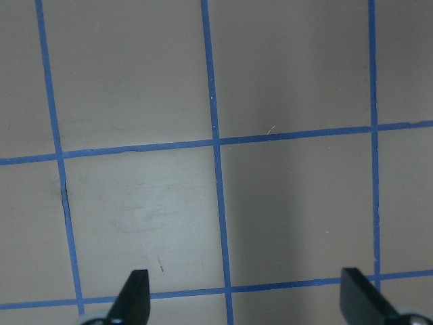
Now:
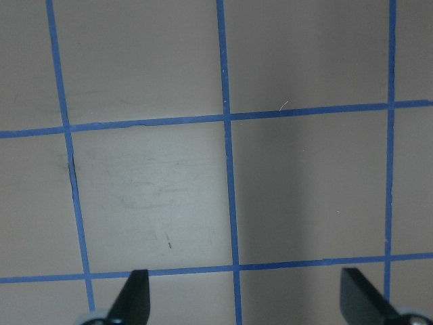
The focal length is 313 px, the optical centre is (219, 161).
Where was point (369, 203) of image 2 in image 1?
[356, 223]
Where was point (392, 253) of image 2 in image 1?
[381, 272]
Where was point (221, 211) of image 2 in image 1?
[212, 234]
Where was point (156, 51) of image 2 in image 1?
[146, 79]
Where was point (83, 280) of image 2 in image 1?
[76, 305]
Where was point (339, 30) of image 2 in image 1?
[322, 57]
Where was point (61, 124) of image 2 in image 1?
[53, 151]
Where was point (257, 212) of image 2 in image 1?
[247, 234]
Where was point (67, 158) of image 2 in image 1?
[59, 184]
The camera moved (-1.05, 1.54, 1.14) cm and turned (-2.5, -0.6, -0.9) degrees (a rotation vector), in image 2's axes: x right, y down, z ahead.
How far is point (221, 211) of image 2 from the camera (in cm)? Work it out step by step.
In image 1: (212, 234)
Lens distortion: small
Without the rotation = (212, 234) rotated by (2.5, 0.6, 0.9) degrees = (214, 220)
Shift in y = 220 - 211 = 9 px, too small to triangulate
Depth ≈ 48.7 cm
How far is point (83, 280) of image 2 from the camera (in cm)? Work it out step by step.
In image 1: (76, 305)
Lens distortion: small
Without the rotation = (76, 305) rotated by (2.5, 0.6, 0.9) degrees = (80, 286)
Shift in y = 286 - 280 = 6 px, too small to triangulate
Depth ≈ 50.7 cm
